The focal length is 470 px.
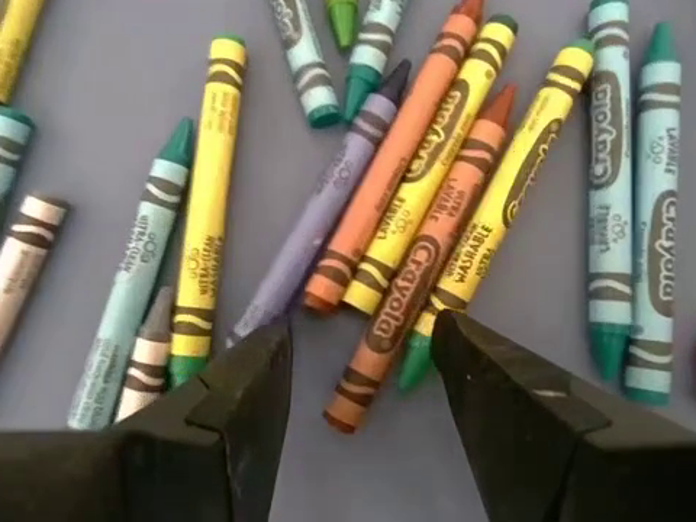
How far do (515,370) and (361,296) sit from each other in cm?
4.0

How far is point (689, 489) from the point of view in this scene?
1.80 inches

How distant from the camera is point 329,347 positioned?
0.11 meters

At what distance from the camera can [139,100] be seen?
0.12 meters

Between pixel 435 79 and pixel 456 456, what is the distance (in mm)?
89

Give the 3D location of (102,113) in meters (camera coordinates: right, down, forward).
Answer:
(-0.063, -0.038, 0.118)

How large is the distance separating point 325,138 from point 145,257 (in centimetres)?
5.2

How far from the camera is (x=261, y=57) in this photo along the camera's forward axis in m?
0.12

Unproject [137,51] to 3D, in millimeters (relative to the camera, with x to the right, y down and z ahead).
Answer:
(-54, -54, 119)

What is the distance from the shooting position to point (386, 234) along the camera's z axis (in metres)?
0.11

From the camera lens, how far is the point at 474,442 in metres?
0.09

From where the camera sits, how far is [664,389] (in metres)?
0.11

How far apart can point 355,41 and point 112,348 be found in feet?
0.32

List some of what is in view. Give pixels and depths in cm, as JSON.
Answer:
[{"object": "purple crayon", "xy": [321, 238], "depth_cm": 11.2}, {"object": "brown crayon", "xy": [408, 290], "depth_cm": 10.9}]

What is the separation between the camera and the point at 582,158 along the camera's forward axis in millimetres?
118
